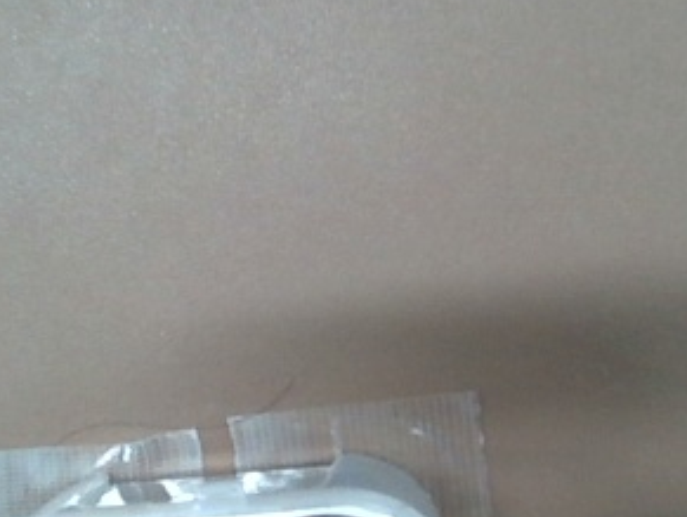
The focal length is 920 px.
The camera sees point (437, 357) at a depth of 20 cm.
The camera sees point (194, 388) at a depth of 21 cm.
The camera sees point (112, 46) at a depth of 20 cm.
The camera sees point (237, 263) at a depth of 20 cm.
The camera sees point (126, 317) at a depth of 21 cm.
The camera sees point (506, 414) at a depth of 20 cm.
